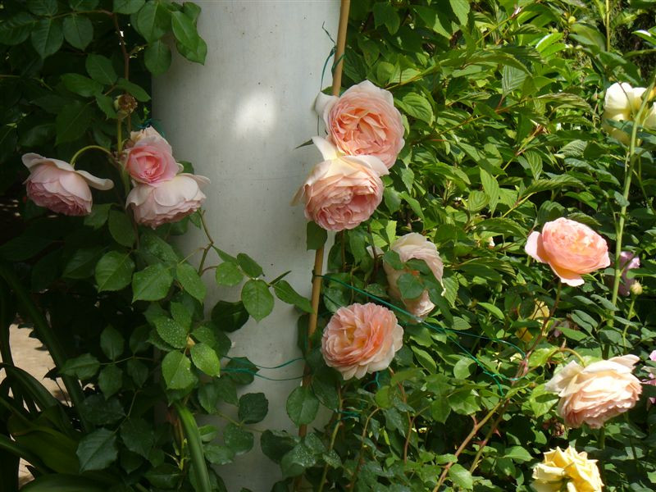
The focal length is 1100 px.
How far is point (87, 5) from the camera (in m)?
1.199
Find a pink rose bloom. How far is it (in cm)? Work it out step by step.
Position in the image: (342, 189)
Edges: (307, 218), (377, 157)
Span in pixels = sqrt((377 - 307)**2 + (218 - 157)**2) = 93 px
Actual span ~ 10.3 cm
Depth = focal length * actual span / span in pixels = 1100 * 10.3 / 93 = 121.8 cm
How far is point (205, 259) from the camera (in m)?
1.302
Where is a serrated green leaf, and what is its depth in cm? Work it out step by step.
Position in the image: (257, 298)
Edges: (251, 280), (262, 319)
Span in pixels = sqrt((262 - 251)**2 + (319 - 280)**2) = 41 px
Actual span ~ 4.6 cm
Depth = focal length * actual span / span in pixels = 1100 * 4.6 / 41 = 123.4 cm
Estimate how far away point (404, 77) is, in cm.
140.0
